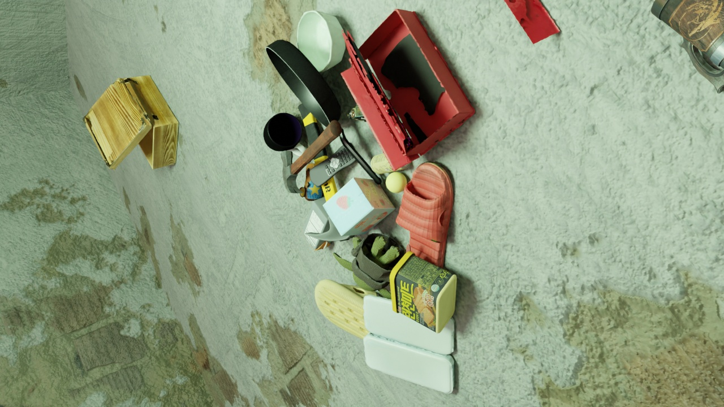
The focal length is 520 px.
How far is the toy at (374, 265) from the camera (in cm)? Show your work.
Opposite edges: (333, 253), (390, 272)
True span across the view ≈ 12.6 cm
Span in pixels = √((390 − 333)² + (272 − 253)²) = 60 px
Distance = focal length × true span / span in pixels = 520 × 12.6 / 60 = 109.2 cm
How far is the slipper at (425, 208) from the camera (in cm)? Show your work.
Opposite edges: (432, 162), (417, 256)
True span across the view ≈ 17.6 cm
Span in pixels = √((432 − 417)² + (256 − 162)²) = 95 px
Distance = focal length × true span / span in pixels = 520 × 17.6 / 95 = 96.3 cm
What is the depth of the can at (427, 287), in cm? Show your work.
Opposite edges: (389, 274), (455, 308)
True span across the view ≈ 13.7 cm
Span in pixels = √((455 − 389)² + (308 − 274)²) = 74 px
Distance = focal length × true span / span in pixels = 520 × 13.7 / 74 = 96.3 cm
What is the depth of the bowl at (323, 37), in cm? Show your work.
Opposite edges: (320, 12), (320, 72)
True span across the view ≈ 11.9 cm
Span in pixels = 72 − 12 = 60 px
Distance = focal length × true span / span in pixels = 520 × 11.9 / 60 = 103.1 cm
